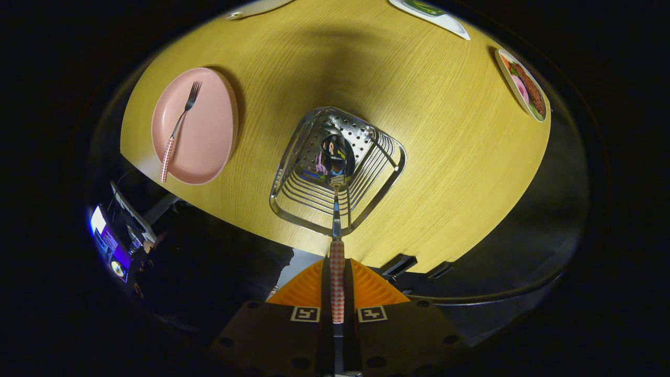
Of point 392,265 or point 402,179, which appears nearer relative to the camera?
point 402,179

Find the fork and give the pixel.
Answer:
(168, 154)

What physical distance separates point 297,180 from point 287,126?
3.33 inches

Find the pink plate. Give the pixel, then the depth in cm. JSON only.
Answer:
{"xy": [210, 136], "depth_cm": 18.2}

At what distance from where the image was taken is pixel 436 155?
201mm

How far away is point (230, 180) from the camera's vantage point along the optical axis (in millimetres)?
237

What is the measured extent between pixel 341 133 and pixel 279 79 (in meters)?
0.112

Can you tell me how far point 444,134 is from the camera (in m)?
0.182

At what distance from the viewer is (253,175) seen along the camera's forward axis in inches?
9.07

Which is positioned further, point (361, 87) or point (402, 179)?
point (402, 179)

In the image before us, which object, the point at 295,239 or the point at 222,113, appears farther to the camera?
the point at 295,239

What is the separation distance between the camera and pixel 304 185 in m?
0.235

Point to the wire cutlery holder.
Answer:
(366,193)

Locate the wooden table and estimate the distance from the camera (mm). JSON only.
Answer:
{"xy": [419, 131], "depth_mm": 183}

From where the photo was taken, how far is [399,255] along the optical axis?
1.093ft

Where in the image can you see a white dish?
(445, 21)

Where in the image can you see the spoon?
(336, 209)

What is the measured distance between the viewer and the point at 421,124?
6.98 inches

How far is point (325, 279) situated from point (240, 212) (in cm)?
24.7

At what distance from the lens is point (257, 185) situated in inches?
9.49

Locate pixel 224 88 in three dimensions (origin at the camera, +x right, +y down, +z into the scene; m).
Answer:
(-0.133, -0.142, 0.125)

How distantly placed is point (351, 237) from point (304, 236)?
87 mm

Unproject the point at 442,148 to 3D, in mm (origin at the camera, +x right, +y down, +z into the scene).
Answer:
(139, -73, 194)
